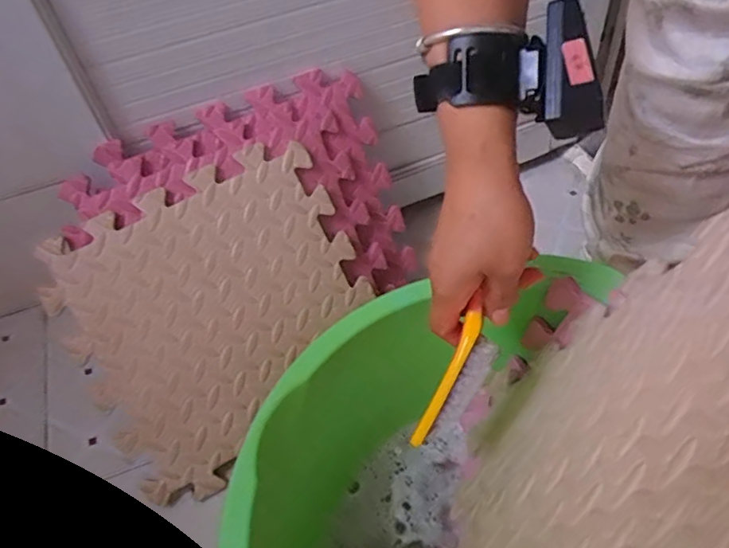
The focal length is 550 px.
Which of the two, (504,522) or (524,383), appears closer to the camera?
(504,522)

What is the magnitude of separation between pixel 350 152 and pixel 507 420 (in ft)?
1.12

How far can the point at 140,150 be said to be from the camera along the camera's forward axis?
565mm

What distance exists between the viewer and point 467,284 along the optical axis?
335 millimetres

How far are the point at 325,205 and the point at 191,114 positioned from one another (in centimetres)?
17.0

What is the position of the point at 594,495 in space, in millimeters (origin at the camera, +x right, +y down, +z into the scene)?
(122, 117, 290)

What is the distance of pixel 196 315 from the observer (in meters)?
0.56

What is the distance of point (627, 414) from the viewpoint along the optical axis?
30.0 cm

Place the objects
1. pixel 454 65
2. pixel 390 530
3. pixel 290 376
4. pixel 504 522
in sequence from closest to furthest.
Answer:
pixel 454 65 → pixel 504 522 → pixel 290 376 → pixel 390 530

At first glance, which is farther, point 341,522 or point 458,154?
point 341,522

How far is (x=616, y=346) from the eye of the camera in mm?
342

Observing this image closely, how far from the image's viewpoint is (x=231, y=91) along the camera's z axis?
23.00 inches

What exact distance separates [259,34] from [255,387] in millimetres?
364

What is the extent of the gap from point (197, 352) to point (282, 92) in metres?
0.29

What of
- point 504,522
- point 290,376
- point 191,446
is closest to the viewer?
point 504,522

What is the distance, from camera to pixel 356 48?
1.967 feet

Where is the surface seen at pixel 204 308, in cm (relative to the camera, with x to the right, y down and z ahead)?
(-16.4, 3.6, 56.4)

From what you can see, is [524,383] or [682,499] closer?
[682,499]

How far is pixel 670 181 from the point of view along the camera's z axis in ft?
1.53

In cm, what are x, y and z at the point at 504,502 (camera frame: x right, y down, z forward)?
(9.5, 15.5, 37.2)

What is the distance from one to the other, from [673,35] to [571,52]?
0.15 meters

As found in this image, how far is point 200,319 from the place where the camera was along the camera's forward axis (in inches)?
22.17

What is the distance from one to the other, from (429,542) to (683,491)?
0.30 meters
